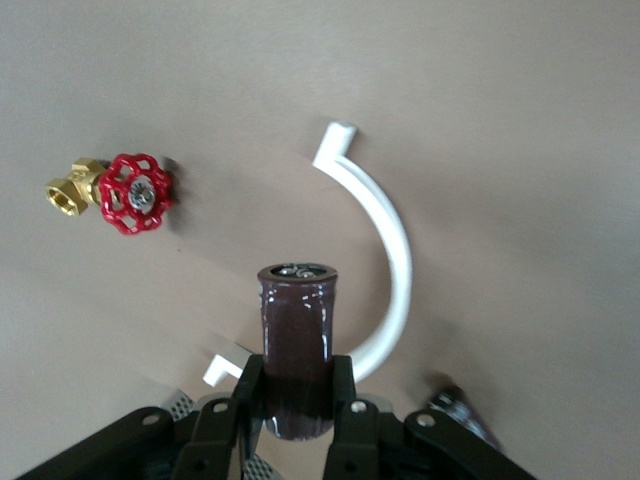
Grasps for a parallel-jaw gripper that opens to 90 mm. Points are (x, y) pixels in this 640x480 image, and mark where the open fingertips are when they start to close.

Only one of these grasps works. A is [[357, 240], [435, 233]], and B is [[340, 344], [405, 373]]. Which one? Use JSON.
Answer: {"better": "A", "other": "off_balance"}

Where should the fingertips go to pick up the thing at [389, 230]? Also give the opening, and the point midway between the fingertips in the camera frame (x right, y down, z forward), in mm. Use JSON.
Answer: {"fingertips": [[371, 249], [427, 244]], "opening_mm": 33, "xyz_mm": [45, 2, 229]}

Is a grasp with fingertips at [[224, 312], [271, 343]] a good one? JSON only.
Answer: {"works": false, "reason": "misses"}

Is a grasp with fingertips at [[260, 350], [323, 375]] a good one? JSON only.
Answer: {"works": false, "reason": "misses"}

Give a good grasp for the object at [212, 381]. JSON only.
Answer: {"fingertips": [[210, 345], [256, 373]]}

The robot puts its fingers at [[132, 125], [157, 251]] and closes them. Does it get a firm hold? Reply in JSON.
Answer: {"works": true}

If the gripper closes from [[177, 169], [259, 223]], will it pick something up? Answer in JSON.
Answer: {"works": false, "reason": "misses"}

